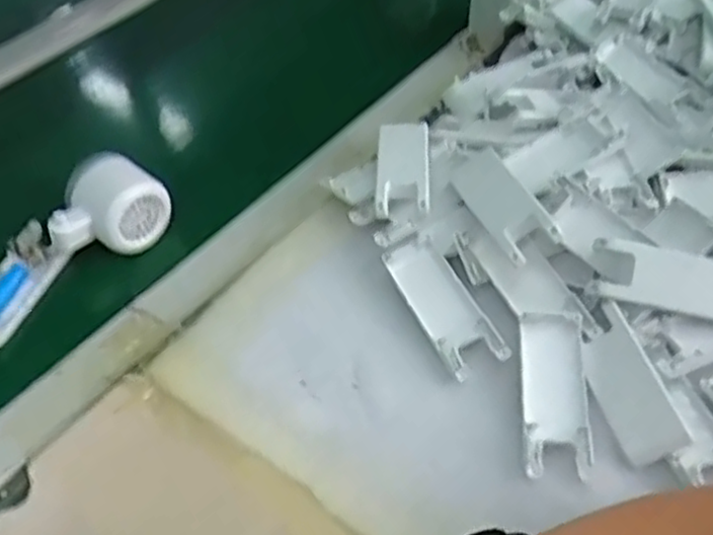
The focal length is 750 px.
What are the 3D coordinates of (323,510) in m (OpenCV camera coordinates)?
(-0.019, 0.138, 0.431)

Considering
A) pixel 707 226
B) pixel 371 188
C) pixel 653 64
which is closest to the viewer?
pixel 707 226

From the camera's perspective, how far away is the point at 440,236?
522mm

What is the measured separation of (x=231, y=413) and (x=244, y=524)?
71 mm

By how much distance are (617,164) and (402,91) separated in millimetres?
189

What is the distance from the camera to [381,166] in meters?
0.555

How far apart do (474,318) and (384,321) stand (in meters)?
0.059

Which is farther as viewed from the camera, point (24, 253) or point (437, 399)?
point (24, 253)

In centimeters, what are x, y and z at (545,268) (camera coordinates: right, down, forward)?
(12.6, 0.0, 50.3)

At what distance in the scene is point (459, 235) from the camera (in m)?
0.518

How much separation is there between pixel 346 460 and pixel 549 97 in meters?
0.316

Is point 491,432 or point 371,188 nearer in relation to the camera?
point 491,432

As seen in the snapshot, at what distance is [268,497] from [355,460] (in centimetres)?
5.5

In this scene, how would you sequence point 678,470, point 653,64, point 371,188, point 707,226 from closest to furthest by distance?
point 678,470 < point 707,226 < point 371,188 < point 653,64

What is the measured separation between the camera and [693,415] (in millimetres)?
449

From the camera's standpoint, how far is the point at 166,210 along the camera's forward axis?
0.550 m

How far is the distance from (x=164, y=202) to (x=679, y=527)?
387mm

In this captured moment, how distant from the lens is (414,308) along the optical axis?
0.504 m

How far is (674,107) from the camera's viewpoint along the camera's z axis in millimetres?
572

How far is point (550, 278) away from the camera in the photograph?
1.644 ft

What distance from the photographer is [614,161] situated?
1.796 feet

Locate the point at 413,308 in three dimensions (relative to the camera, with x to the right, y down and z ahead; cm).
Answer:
(3.8, 2.7, 50.4)

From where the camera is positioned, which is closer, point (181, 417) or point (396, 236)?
point (181, 417)
